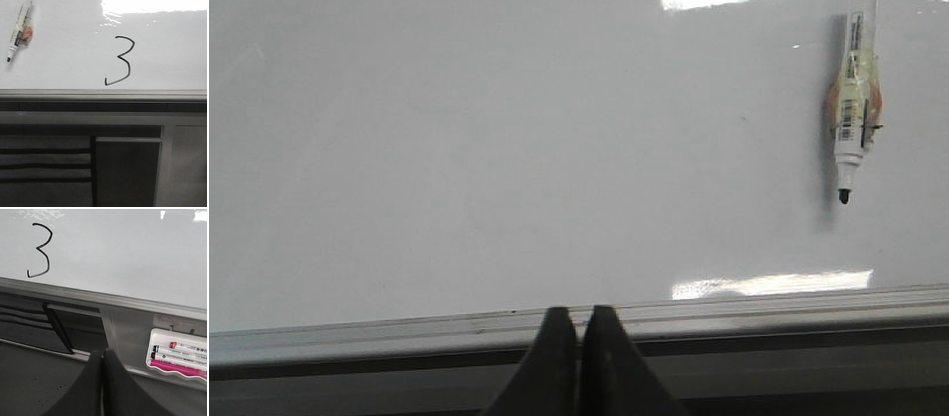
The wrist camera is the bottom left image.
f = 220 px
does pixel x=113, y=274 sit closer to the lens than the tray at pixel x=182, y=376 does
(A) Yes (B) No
(A)
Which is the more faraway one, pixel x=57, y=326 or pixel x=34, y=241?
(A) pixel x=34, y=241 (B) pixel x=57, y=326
(B)
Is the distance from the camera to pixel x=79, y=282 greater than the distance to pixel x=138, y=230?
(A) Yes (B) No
(A)
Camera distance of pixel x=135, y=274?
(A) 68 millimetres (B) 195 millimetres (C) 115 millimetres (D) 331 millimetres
(D)
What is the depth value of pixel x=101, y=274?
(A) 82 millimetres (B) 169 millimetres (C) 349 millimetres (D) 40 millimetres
(C)
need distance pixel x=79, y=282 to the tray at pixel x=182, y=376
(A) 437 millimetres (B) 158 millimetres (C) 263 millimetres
(C)
